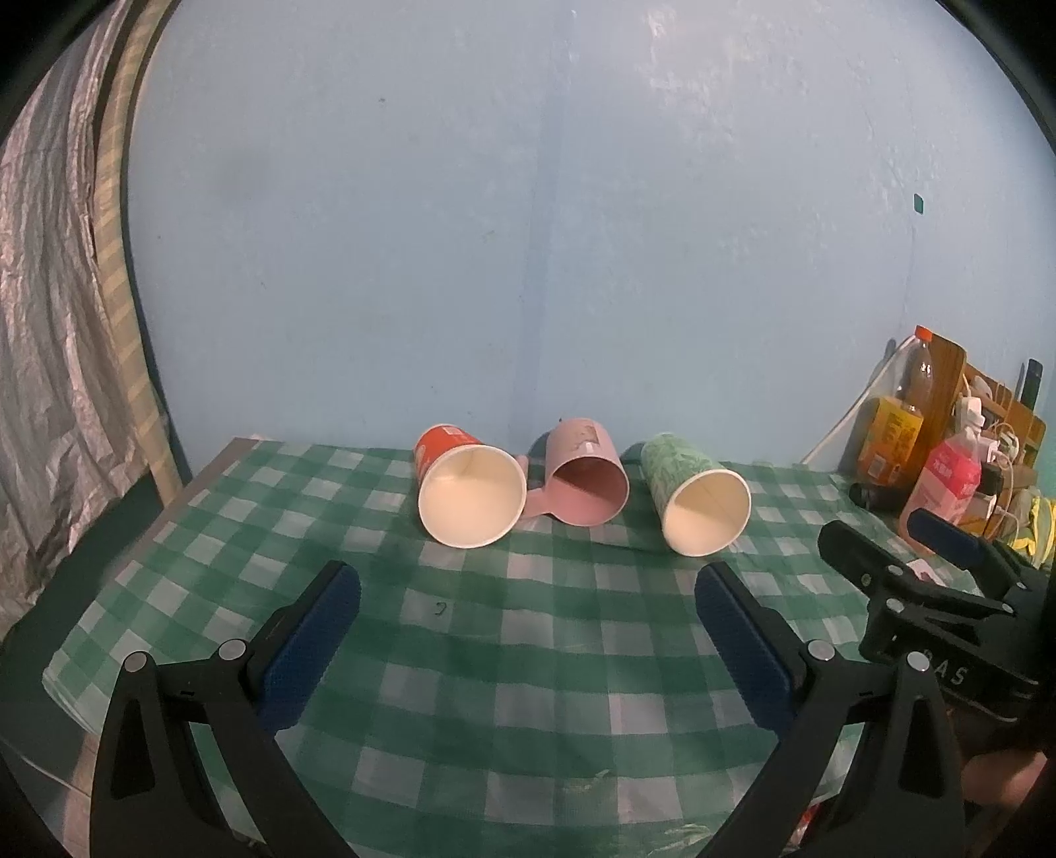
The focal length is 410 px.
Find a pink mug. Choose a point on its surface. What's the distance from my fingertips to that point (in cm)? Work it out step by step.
Where the fingertips would meet: at (523, 551), depth ~ 13.1 cm
Pink mug: at (585, 490), depth ~ 38.6 cm
Forward = object depth - fingertip depth = 38.6 - 13.1 = 25.5 cm
Right of the fingertips ~ 5.8 cm
Down from the fingertips ~ 0.8 cm
Distance = sqrt(forward**2 + right**2 + down**2) = sqrt(25.5**2 + 5.8**2 + 0.8**2) = 26.2 cm
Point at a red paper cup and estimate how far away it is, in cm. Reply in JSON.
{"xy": [470, 484], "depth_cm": 37.1}
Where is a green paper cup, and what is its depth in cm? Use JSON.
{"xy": [701, 501], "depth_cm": 38.1}
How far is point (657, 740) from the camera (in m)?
0.18
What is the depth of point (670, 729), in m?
0.19
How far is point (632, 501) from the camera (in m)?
0.41
